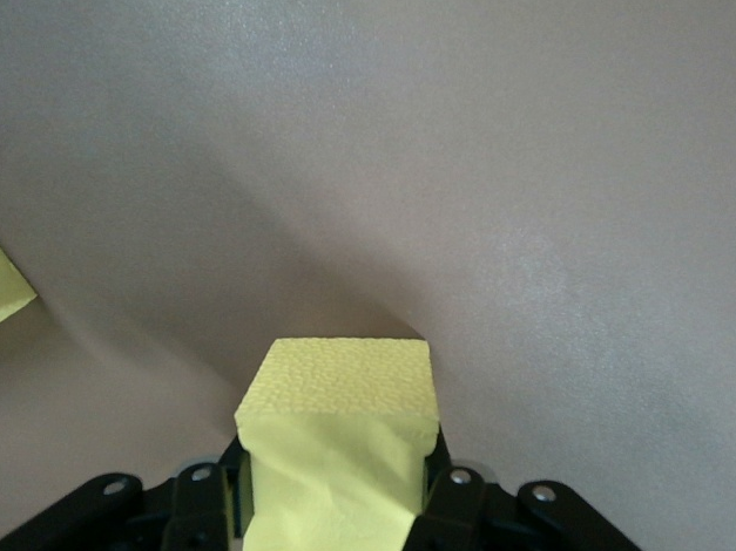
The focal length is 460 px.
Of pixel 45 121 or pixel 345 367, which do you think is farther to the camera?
pixel 45 121

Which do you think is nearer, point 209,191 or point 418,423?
point 418,423

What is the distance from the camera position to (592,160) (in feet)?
0.529

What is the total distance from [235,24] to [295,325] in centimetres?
11.1

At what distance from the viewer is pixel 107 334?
0.186m

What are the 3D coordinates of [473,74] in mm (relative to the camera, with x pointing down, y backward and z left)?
(-70, -157, -37)

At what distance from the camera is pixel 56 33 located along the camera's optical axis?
0.163 meters

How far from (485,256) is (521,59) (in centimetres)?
6.9

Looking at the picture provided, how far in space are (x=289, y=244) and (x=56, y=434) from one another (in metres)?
0.135

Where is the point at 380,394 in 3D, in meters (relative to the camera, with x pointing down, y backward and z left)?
(0.034, -0.131, -0.004)

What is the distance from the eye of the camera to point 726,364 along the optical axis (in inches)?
6.86

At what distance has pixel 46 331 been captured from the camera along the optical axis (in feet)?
0.614

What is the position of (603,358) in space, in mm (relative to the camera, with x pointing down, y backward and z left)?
(33, -177, -93)

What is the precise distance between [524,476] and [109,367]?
17.9cm

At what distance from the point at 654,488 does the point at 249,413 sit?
173 millimetres

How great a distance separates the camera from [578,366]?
178mm

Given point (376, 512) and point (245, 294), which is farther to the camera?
point (245, 294)

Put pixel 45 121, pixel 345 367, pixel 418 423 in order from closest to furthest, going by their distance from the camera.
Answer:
pixel 418 423 → pixel 345 367 → pixel 45 121

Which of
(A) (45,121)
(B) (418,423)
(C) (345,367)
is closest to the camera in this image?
(B) (418,423)

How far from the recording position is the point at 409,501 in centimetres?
12.5

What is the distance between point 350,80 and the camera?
16.0cm

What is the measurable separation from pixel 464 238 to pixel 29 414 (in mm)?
198

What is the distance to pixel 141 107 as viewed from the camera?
0.166 meters
